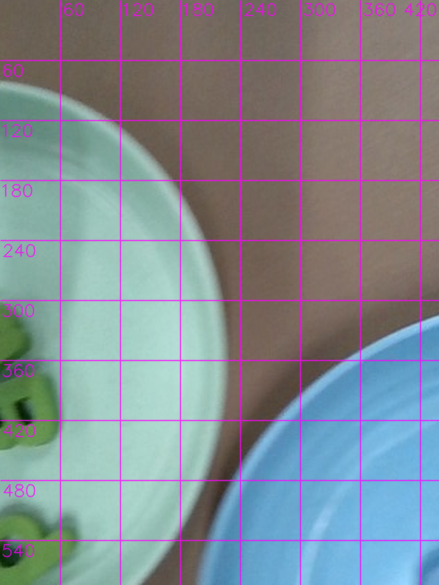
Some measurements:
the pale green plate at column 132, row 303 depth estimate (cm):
20.6
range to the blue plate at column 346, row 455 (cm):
18.1
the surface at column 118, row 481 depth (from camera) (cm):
19.5
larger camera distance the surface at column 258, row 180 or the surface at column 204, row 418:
surface at column 258, row 180
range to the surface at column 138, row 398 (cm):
20.0
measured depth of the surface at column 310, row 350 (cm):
19.9
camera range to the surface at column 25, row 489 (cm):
20.1
